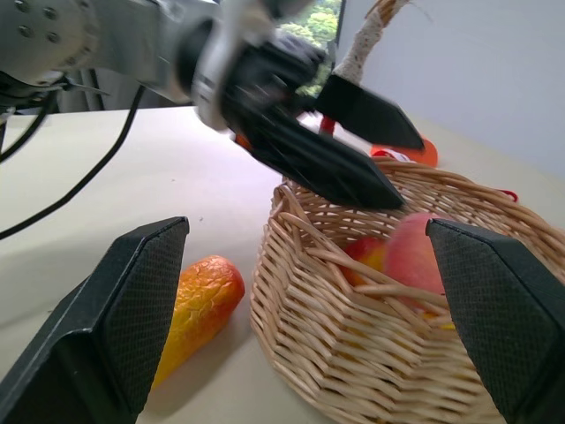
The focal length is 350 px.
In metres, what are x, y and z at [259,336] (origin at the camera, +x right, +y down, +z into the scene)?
(-0.012, 0.082, 0.226)

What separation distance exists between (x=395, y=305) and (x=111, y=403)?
0.119 meters

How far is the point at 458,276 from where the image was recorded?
8.7cm

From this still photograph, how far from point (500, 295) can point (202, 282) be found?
18.9 cm

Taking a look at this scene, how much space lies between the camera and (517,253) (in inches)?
2.80

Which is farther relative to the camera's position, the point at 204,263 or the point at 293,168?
the point at 204,263

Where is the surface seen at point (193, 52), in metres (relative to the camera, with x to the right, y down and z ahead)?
(-0.044, -0.082, 0.181)

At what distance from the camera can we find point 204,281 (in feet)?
0.760

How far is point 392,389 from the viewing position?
168mm

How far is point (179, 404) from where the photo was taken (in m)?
0.202

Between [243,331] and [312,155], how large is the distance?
15.7cm

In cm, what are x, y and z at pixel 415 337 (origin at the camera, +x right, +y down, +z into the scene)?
(6.0, 5.6, 15.3)

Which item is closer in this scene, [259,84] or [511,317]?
[511,317]

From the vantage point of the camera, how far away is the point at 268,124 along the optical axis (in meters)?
0.153

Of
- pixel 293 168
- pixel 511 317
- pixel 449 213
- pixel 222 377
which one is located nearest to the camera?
pixel 511 317

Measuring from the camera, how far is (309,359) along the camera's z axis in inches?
7.59

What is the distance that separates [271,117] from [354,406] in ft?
0.512

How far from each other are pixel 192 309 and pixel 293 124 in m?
0.129

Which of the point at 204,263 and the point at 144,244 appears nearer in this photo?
the point at 144,244

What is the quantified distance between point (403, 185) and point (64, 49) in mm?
269

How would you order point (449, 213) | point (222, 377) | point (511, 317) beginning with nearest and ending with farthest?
1. point (511, 317)
2. point (222, 377)
3. point (449, 213)

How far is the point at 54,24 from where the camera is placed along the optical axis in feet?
0.551

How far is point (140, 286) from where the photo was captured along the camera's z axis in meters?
0.068
